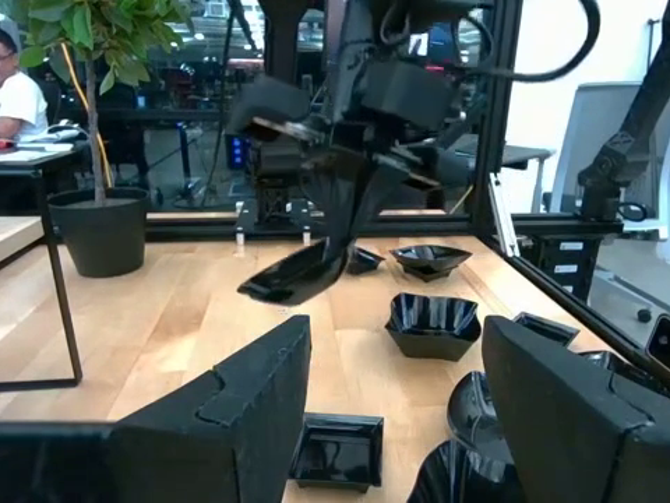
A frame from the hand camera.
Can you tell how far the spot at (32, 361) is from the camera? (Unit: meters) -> ~0.429 meters
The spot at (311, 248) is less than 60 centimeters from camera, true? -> yes
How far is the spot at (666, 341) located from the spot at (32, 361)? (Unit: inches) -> ~22.8 inches
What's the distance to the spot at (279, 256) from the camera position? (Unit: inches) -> ~27.7 inches
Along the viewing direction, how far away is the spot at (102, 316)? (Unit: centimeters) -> ~51.3 centimeters
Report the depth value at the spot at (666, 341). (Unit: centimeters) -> ~38.7 centimeters
